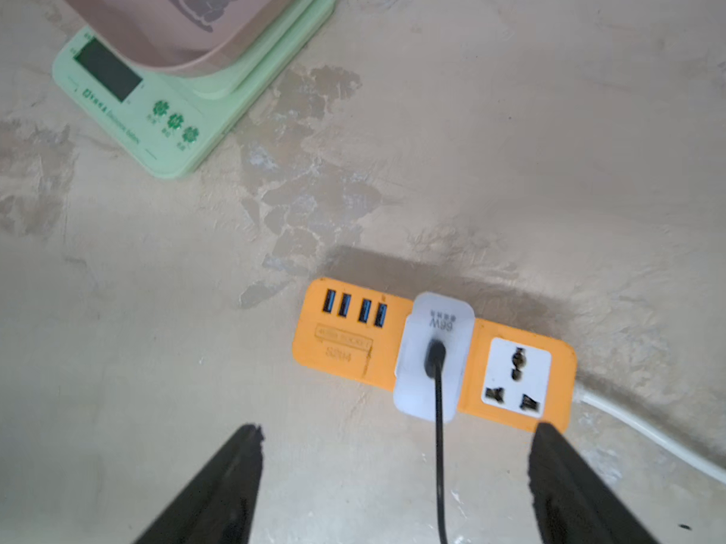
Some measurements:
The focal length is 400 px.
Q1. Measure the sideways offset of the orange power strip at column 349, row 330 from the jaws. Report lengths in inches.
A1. 1.2in to the left

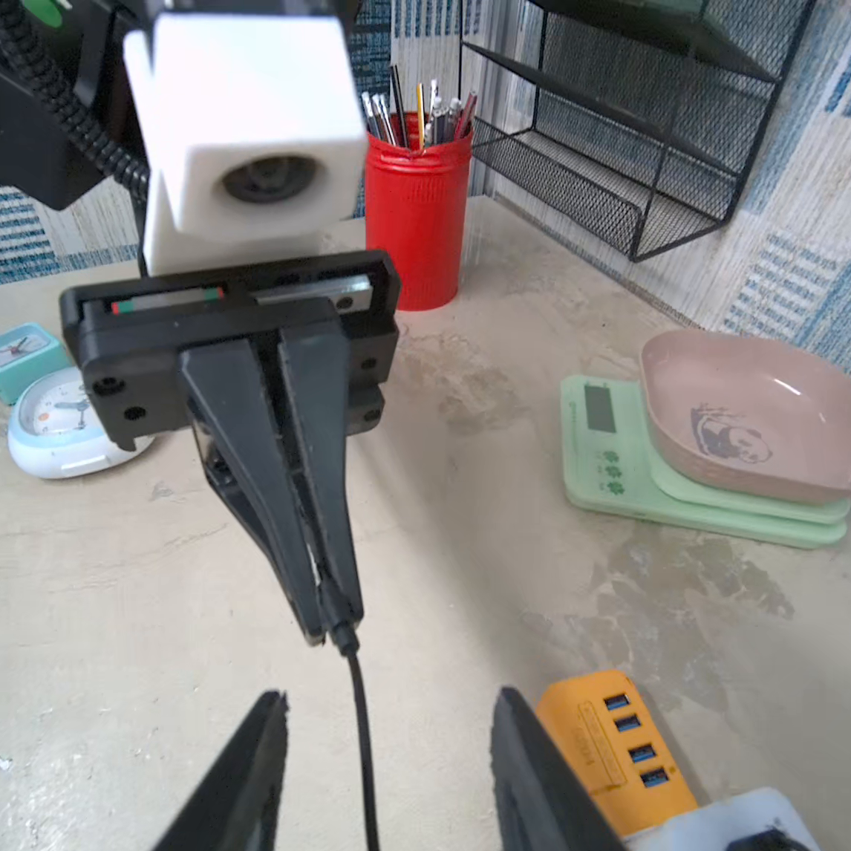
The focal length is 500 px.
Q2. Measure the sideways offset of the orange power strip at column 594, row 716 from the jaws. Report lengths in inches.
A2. 3.9in to the right

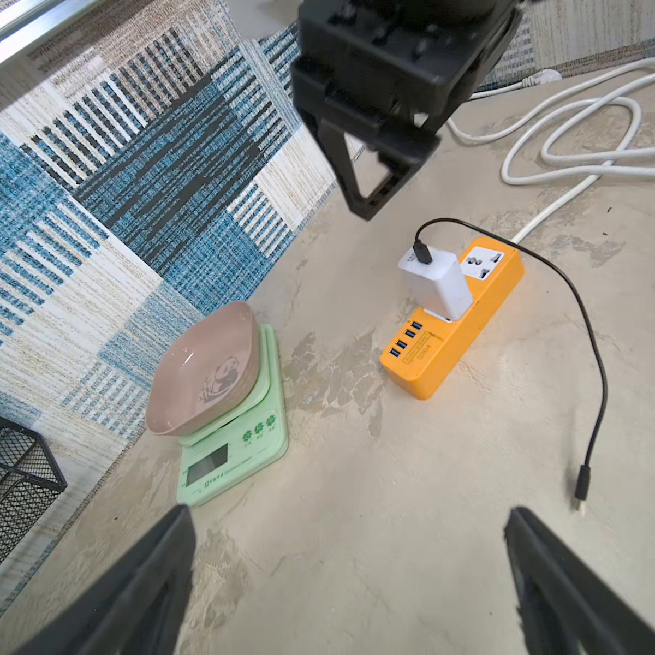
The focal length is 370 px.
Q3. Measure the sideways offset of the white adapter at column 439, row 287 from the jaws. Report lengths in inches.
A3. 2.7in to the right

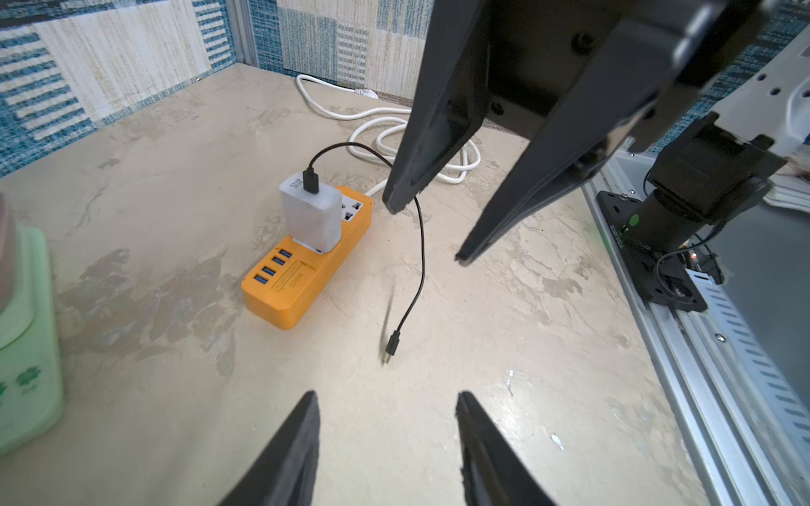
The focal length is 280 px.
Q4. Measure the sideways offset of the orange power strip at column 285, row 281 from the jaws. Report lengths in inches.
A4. 3.5in to the left

